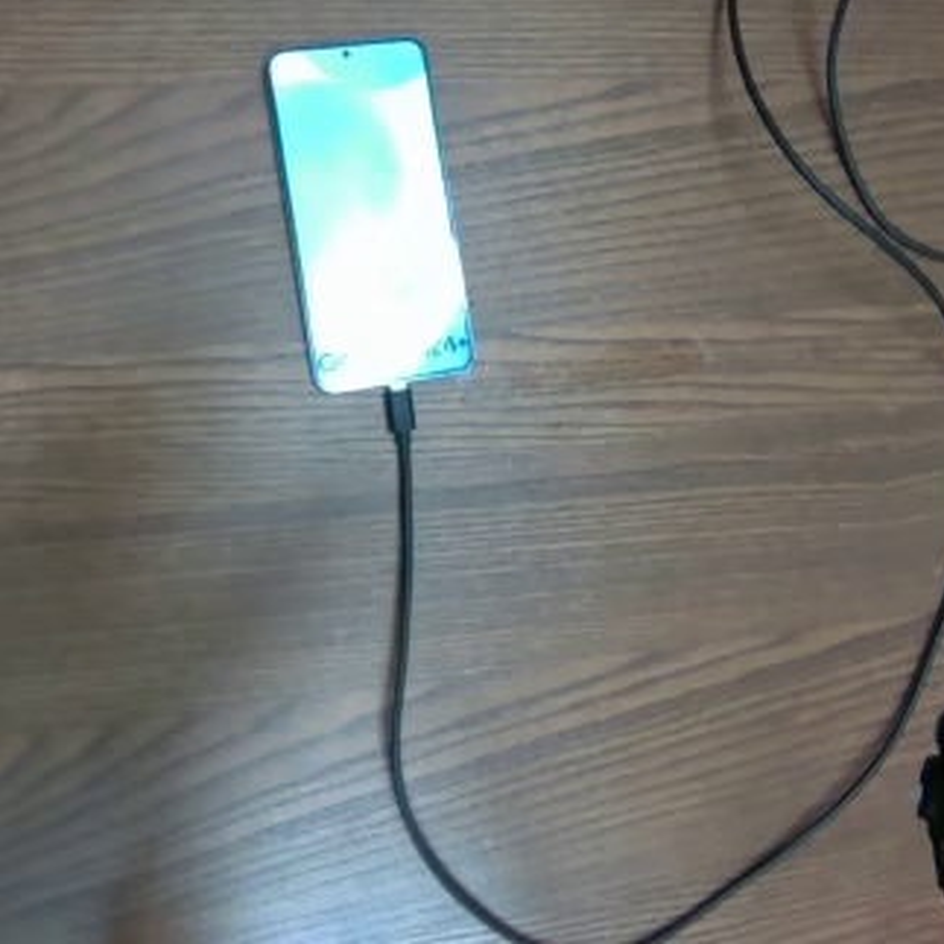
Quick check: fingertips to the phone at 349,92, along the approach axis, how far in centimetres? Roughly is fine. 39cm
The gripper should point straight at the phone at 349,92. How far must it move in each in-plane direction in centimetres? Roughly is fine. left: 3cm, then up: 2cm
